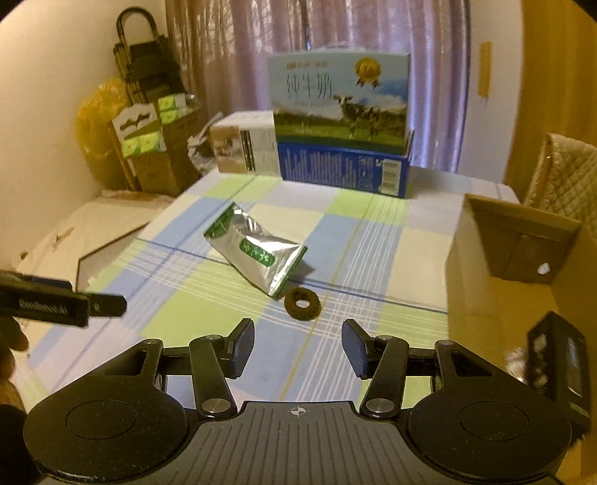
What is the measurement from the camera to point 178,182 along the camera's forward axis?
3.956ft

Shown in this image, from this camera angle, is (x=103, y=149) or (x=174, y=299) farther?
(x=103, y=149)

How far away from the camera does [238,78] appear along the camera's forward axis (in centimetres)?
145.4

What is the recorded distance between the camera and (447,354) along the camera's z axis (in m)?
0.076

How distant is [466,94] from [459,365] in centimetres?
147.3

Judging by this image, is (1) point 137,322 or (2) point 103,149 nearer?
(1) point 137,322

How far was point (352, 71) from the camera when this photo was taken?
0.407 metres

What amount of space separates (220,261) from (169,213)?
0.228m

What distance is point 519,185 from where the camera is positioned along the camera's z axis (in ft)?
1.776

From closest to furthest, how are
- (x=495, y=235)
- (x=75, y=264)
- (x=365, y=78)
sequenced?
1. (x=495, y=235)
2. (x=365, y=78)
3. (x=75, y=264)

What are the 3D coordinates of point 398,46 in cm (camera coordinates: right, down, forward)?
(49.7, -105.2, 102.8)

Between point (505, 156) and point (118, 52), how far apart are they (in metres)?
2.030

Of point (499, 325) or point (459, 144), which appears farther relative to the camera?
point (459, 144)

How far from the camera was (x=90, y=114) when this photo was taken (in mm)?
1041

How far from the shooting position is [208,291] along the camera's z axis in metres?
0.388

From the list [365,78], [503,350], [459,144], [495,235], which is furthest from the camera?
[459,144]

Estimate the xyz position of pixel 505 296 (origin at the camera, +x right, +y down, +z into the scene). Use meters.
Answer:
(0.301, 0.056, 0.323)

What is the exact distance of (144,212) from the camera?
44.64 inches

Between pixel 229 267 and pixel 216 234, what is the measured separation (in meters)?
0.068

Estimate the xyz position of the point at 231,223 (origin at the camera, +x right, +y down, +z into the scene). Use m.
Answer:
(-0.106, -0.055, 0.433)

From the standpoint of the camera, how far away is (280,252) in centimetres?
38.5

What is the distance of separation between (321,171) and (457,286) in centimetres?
37.8

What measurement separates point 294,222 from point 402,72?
33.4 centimetres
